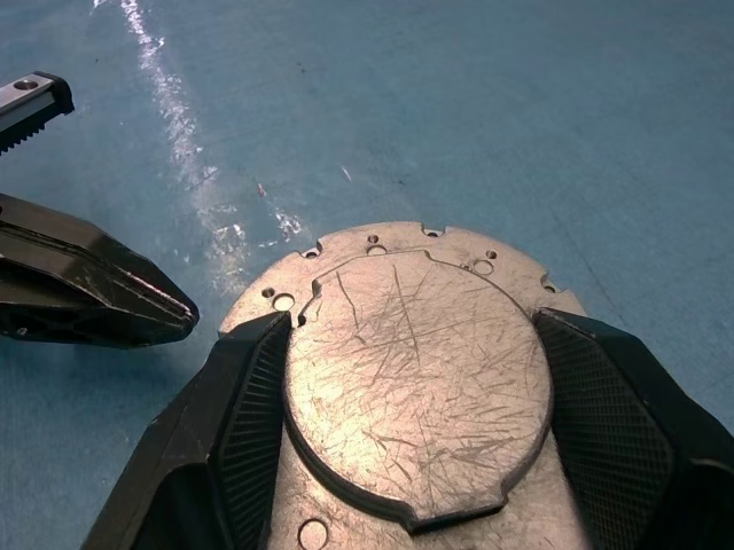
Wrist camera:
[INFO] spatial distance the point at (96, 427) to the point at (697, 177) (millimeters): 259
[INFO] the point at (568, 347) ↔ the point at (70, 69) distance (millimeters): 273
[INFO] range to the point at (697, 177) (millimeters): 205
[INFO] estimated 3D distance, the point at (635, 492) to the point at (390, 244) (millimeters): 75
